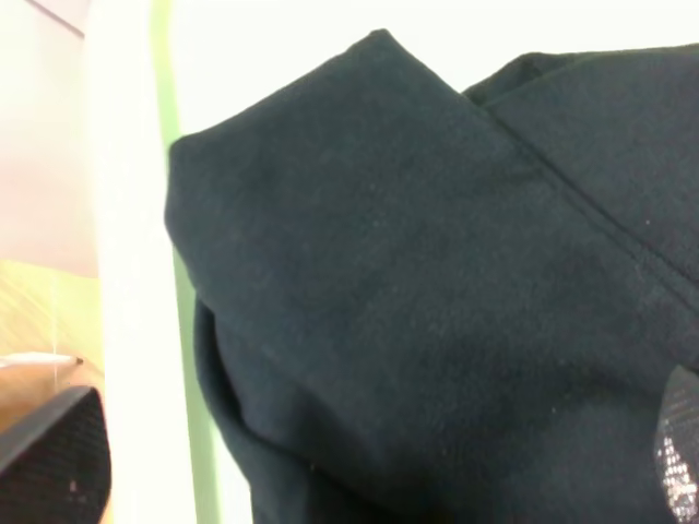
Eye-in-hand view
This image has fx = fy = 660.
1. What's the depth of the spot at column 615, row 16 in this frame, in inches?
8.7
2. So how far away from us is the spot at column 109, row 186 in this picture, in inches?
11.1
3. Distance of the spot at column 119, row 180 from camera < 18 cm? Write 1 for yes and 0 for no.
0
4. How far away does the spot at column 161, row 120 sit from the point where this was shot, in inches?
11.0
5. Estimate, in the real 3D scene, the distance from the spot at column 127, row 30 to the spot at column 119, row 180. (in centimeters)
6.9
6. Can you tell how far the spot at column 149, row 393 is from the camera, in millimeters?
256
